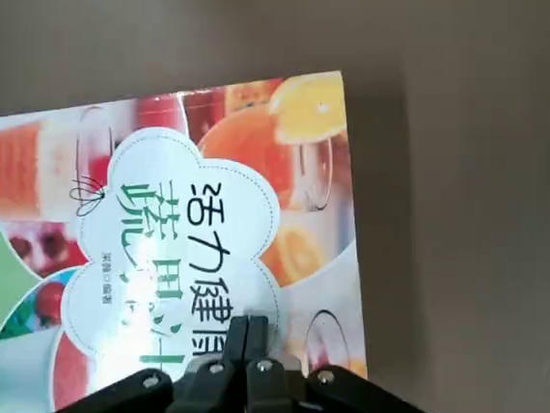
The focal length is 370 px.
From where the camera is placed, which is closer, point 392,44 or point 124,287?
point 124,287

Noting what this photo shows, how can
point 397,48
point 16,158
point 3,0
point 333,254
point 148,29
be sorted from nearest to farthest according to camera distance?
point 333,254
point 16,158
point 397,48
point 148,29
point 3,0

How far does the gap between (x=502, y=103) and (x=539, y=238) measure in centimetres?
7.4

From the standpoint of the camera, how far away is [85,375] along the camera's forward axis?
16.0 centimetres

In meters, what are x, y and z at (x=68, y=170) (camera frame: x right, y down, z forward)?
(-0.096, -0.017, 0.171)

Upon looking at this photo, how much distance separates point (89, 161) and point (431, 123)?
7.02 inches

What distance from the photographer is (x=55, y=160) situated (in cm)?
17.3

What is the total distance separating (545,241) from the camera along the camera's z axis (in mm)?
192

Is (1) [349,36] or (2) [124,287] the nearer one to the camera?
(2) [124,287]

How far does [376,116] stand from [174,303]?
147mm

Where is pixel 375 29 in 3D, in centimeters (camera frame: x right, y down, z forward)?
(5.9, -10.4, 21.8)

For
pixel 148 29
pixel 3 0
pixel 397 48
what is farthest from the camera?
pixel 3 0

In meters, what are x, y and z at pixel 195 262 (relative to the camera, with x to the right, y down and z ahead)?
(-0.034, 0.024, 0.159)

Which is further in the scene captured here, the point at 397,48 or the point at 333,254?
the point at 397,48

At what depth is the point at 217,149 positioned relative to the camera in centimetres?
16.3

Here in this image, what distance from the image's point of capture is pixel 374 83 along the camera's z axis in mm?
215

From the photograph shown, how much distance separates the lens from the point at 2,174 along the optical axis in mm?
176

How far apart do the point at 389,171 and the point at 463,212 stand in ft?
0.146

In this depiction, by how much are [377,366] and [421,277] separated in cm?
5.3

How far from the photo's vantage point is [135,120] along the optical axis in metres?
0.170

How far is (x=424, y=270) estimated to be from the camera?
20.0 cm

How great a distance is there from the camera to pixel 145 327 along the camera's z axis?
15.9cm

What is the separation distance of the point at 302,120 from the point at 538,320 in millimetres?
157
